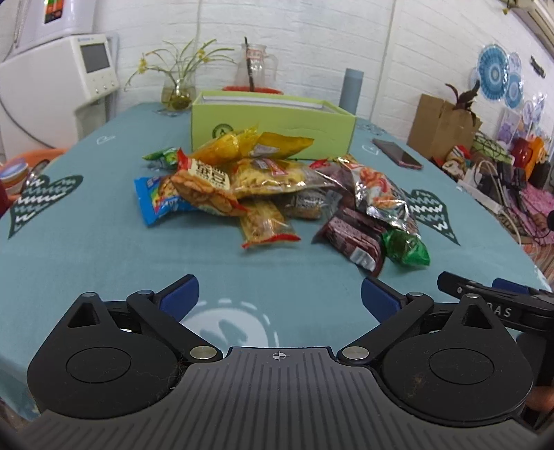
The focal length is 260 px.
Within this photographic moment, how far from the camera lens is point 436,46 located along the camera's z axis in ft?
2.523

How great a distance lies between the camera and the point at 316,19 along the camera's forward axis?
698 mm

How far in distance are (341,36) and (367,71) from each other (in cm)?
16.8

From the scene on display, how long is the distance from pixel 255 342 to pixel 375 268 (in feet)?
0.447

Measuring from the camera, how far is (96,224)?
0.242 metres

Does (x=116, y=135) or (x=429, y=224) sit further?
(x=116, y=135)

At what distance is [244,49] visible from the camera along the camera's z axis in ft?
2.195

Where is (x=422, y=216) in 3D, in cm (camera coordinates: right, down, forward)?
(21.8, 0.0, 36.1)

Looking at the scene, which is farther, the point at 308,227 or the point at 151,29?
the point at 151,29

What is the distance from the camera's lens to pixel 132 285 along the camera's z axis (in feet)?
0.626

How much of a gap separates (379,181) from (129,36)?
0.929m

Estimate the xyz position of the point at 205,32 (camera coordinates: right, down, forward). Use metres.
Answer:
(-0.259, -0.613, 0.673)

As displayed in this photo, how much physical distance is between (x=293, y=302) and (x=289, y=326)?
2.5cm

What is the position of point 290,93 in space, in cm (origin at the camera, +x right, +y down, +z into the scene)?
(2.9, -44.1, 85.4)

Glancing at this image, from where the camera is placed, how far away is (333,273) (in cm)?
24.2

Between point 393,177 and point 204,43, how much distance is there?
0.731 m

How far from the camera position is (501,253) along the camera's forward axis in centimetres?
30.9

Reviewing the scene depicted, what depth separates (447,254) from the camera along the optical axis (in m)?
0.292

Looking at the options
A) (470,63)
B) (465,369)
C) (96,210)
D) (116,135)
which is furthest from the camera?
(470,63)

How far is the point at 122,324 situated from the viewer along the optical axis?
0.080 metres

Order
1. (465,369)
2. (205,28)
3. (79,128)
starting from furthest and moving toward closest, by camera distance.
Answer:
(205,28) > (79,128) > (465,369)

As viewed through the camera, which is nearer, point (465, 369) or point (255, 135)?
point (465, 369)

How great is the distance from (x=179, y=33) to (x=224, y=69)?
0.214 metres
